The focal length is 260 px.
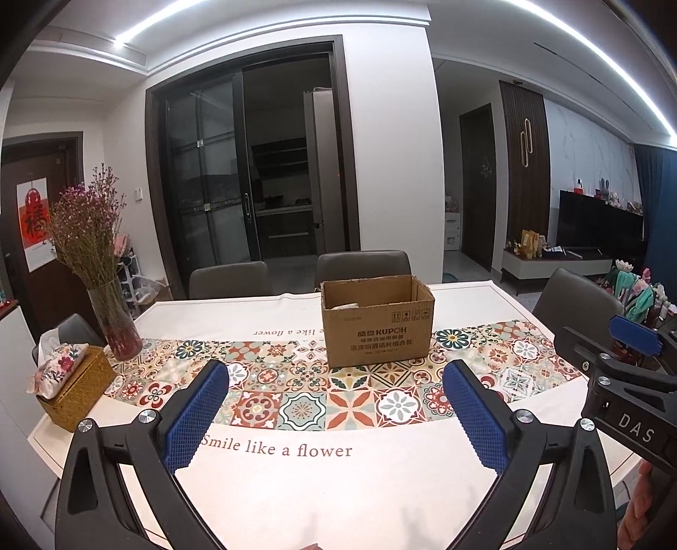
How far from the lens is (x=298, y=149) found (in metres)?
3.307

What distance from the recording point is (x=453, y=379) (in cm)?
9.8

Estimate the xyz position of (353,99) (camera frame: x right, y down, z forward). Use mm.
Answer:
(112, -1178, 1313)

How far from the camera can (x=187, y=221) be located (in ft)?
5.750

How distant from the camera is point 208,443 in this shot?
0.369 metres

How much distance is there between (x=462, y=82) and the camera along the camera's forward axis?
2209 millimetres

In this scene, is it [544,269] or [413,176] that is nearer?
[413,176]

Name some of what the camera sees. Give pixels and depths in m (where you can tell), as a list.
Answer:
- woven tissue box (72, 385)
- table (339, 499): 0.279 m
- open brown cardboard box (376, 330): 0.518 m

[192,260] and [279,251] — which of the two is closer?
[192,260]

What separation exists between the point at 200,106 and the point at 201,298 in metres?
1.510

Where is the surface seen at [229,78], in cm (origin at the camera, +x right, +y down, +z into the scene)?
(-76.4, -151.2, 131.1)

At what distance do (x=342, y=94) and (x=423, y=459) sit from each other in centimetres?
177.3

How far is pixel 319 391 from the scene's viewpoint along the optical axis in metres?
0.495

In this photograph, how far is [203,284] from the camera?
0.979m

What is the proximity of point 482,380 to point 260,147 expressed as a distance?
3847mm

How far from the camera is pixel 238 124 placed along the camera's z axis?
1.450 metres

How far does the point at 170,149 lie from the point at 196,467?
210.3 cm
